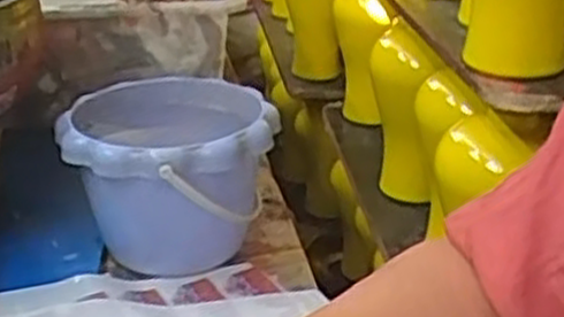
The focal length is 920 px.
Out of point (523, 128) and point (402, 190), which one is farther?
point (402, 190)

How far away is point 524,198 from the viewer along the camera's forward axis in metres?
0.34

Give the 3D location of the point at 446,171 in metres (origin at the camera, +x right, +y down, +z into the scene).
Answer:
(0.121, 0.010, 0.686)

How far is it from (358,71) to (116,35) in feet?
1.22

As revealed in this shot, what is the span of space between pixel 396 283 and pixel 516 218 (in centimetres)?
5.0

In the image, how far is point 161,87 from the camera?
742 millimetres

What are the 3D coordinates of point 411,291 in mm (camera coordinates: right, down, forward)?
(48, 49, 342)

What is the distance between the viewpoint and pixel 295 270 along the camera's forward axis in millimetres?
686

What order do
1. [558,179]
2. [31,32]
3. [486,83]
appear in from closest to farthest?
[558,179]
[486,83]
[31,32]

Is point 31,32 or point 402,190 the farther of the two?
point 402,190

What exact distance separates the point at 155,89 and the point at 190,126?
0.04 metres

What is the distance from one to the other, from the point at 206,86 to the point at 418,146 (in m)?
0.27

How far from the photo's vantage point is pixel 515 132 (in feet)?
2.11

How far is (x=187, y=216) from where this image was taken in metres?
0.66

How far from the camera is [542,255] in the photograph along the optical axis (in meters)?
0.33

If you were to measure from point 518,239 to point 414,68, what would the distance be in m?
0.58

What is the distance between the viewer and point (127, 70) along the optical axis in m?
0.92

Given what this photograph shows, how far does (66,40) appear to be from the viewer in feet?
2.91

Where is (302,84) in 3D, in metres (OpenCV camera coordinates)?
(0.028, -0.106, 1.313)

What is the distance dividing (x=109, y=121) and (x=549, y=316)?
461 millimetres

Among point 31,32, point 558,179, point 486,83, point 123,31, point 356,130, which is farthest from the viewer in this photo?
point 356,130

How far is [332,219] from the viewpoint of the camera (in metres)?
1.42

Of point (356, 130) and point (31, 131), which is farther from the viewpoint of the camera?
point (356, 130)
